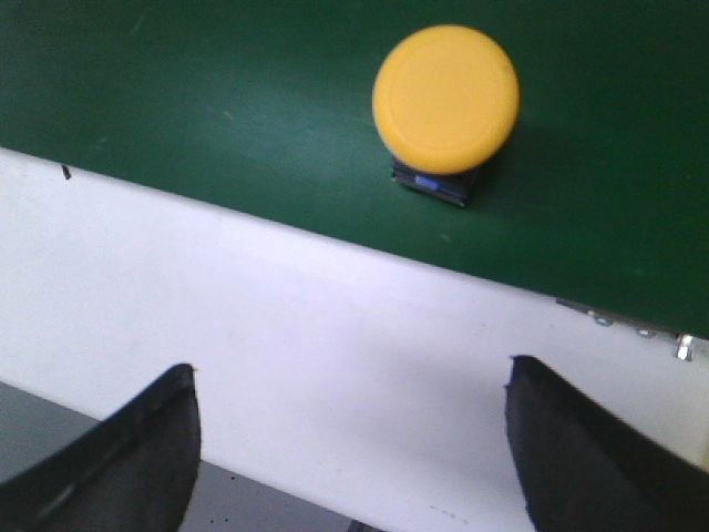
**Question:** in my own camera frame should I move up or down so I'm pointing straight at the yellow cap
Use a full sentence.
**Answer:** To point straight at the yellow cap, the robot's hand shifts in its camera picture up.

**Question:** Which way should the end effector shift to line up with the yellow cap, left or right? Use a full sentence.
**Answer:** With the gripper as reference, the yellow cap sits to the right.

**Question:** how far forward must the claw go to be level with the yellow cap
Give it in cm. Use a full sentence.
**Answer:** In the pointing direction, the distance still to close between the jaws and the yellow cap is 5.2 centimetres.

